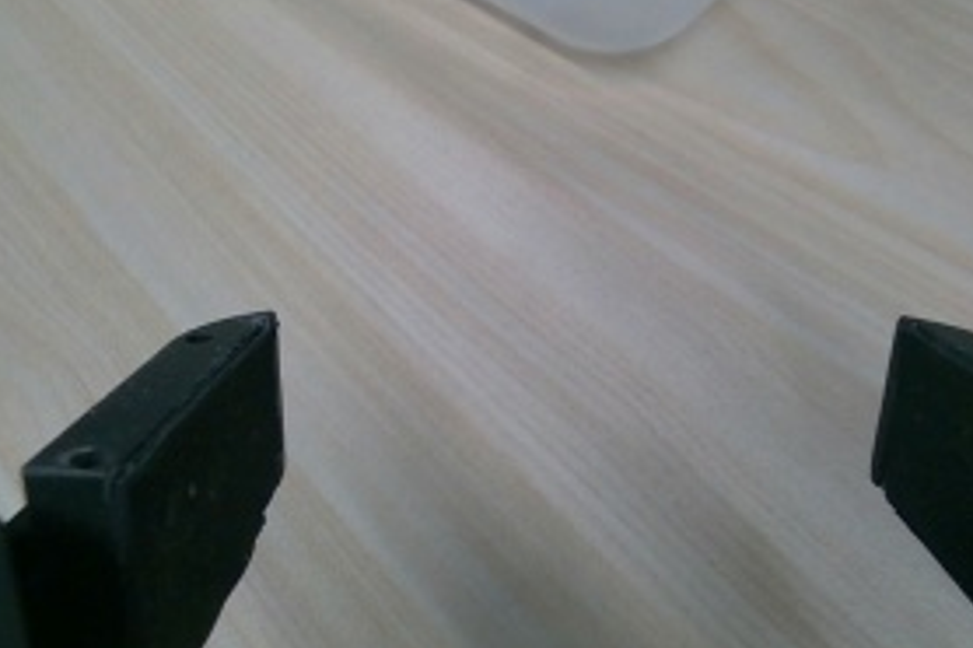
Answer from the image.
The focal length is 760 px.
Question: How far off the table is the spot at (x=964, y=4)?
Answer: Approx. 0 millimeters

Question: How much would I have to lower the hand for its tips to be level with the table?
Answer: Approx. 31 millimeters

